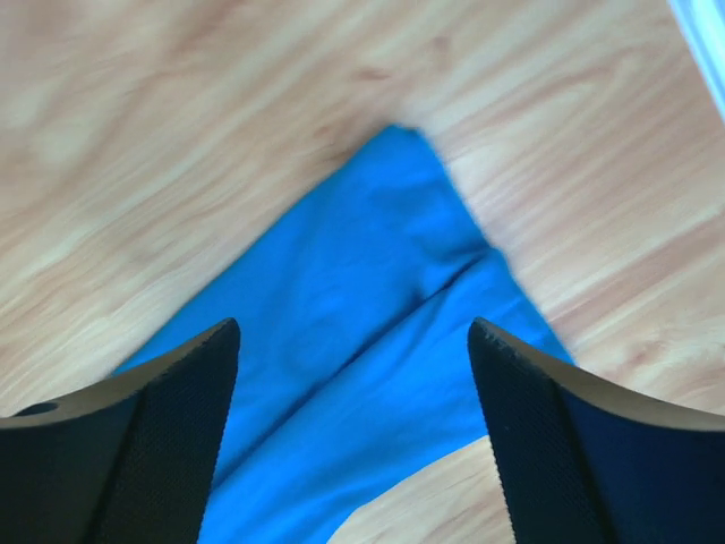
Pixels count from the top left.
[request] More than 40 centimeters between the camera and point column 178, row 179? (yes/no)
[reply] no
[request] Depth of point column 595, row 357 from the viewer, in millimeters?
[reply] roughly 276 millimeters
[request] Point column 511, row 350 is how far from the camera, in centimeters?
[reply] roughly 11.0 centimeters
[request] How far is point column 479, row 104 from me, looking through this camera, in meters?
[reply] roughly 0.228 meters
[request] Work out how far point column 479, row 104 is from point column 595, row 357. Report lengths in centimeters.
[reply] roughly 17.3 centimeters
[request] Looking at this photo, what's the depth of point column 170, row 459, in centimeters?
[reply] roughly 9.2 centimeters
